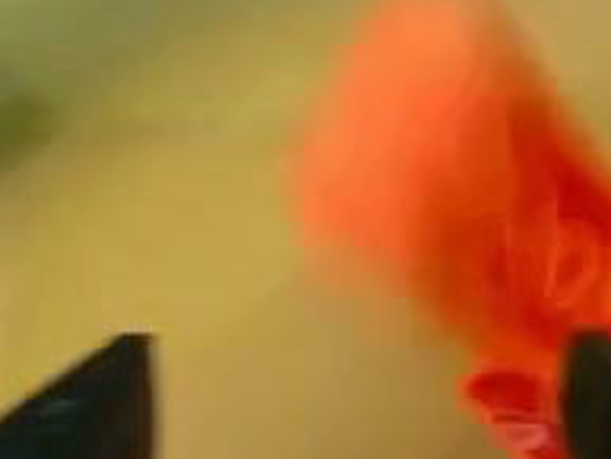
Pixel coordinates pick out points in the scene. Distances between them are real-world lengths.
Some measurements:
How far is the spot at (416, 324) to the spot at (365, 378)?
Somewhere around 0.6 inches.
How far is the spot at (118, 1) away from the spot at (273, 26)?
I'd say 1.1 inches.
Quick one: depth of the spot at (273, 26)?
Somewhere near 7.2 inches.
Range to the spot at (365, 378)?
About 8.1 inches from the camera.
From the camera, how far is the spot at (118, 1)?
6.9 inches or so.
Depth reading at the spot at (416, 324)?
Its depth is about 8.1 inches.
